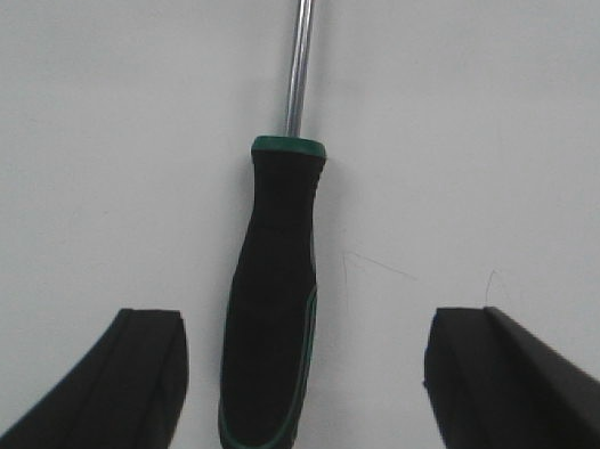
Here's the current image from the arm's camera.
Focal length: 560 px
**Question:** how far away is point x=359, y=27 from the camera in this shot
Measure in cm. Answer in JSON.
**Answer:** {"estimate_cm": 20.2}

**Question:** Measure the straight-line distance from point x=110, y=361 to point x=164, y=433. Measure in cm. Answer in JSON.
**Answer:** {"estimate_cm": 1.4}

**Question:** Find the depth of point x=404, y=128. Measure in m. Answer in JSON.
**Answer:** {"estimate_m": 0.204}

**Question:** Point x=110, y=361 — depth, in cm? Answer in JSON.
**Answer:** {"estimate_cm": 9.1}

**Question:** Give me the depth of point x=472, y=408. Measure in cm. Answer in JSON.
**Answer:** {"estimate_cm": 8.8}

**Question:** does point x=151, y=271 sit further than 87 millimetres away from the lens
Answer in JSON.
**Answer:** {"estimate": true}

